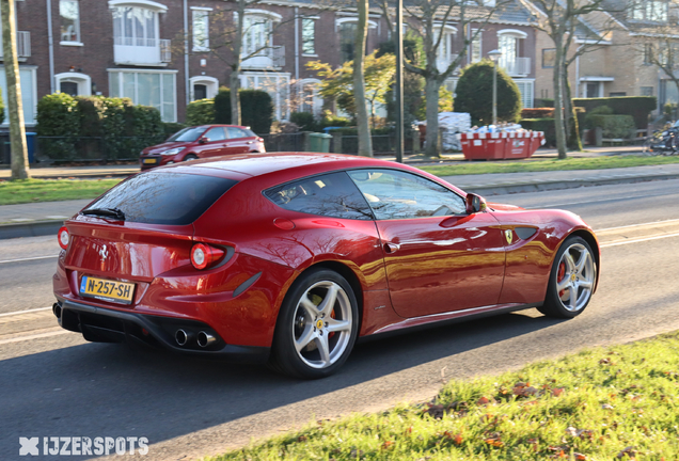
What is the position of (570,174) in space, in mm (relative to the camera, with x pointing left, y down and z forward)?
(-7002, -1698, 23641)

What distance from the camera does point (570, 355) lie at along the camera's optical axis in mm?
5254

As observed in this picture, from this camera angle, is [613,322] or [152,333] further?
[613,322]

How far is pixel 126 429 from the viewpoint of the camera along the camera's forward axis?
4.07 meters

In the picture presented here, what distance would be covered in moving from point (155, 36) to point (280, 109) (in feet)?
24.6

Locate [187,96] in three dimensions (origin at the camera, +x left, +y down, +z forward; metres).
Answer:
(8.05, -7.09, 41.31)

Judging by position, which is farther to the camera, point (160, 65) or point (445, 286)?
point (160, 65)

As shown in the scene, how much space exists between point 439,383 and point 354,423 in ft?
3.52

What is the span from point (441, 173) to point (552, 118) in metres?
22.2

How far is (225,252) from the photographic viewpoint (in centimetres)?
452

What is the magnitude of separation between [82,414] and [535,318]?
12.9 ft

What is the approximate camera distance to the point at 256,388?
480 centimetres

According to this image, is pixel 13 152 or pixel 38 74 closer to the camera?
pixel 13 152

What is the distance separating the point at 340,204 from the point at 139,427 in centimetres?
195

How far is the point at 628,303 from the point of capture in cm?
716

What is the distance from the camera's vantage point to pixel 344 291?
496 centimetres

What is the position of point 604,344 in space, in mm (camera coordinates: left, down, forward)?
(-1968, 843, 5789)

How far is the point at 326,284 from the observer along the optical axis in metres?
4.87

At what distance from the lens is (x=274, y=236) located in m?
4.68

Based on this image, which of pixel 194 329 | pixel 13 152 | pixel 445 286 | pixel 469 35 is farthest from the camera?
pixel 469 35

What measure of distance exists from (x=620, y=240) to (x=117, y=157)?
891 inches

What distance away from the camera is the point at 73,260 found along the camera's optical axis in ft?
16.6

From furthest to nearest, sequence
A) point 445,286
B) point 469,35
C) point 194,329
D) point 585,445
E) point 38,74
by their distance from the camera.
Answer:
point 469,35, point 38,74, point 445,286, point 194,329, point 585,445
